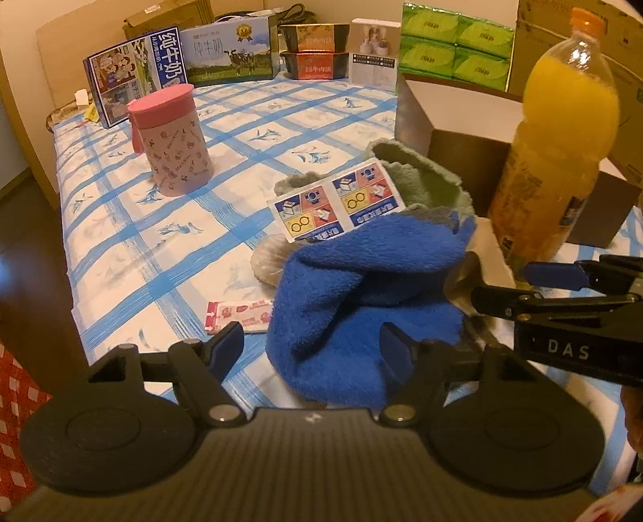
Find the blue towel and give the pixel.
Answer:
[362,281]

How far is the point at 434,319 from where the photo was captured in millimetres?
213

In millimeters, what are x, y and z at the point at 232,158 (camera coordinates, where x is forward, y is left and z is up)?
(439, 125, 148)

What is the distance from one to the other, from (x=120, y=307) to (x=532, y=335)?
33.6 centimetres

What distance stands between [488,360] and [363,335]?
13.2cm

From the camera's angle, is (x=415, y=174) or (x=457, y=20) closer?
(x=415, y=174)

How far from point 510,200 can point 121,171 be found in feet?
1.864

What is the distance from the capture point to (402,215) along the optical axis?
223 millimetres

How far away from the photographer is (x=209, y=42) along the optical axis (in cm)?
68.2

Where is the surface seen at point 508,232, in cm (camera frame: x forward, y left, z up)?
(22.3, -17.3, 1.8)

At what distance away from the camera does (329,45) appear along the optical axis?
0.681 metres

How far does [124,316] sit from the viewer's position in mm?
249

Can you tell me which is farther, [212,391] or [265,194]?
[265,194]

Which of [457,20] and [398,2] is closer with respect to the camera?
[457,20]

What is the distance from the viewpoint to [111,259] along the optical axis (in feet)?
0.984

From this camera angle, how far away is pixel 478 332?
0.695 feet

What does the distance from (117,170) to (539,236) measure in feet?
2.020

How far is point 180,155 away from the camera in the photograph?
1.139 ft
